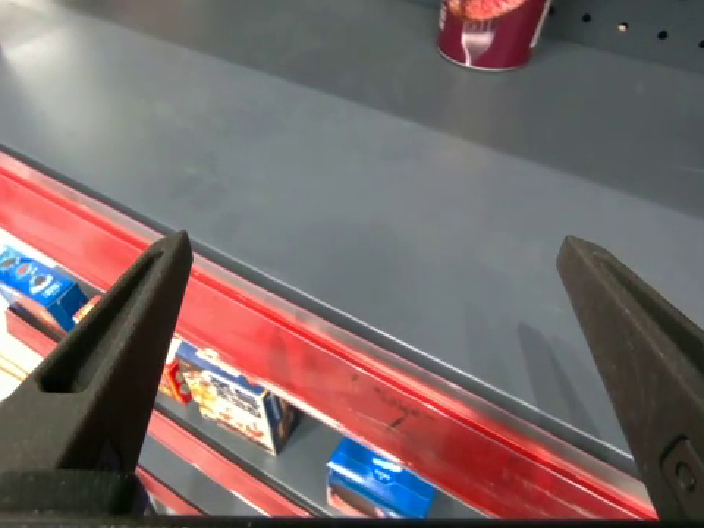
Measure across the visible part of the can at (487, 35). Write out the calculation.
Real span ≈ 6.3 cm
Edge pixels: (439, 35), (537, 35)
Span in the image = 537 − 439 = 98 px
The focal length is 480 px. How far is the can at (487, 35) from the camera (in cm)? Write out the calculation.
Depth = focal length × real span / span in the image = 480 × 6.3 / 98 = 30.9 cm
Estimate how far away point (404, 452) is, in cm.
17.6
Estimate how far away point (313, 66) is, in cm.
31.1
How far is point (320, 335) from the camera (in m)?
0.178
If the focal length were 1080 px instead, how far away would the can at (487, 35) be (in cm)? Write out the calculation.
Depth = focal length × real span / span in the image = 1080 × 6.3 / 98 = 69.4 cm
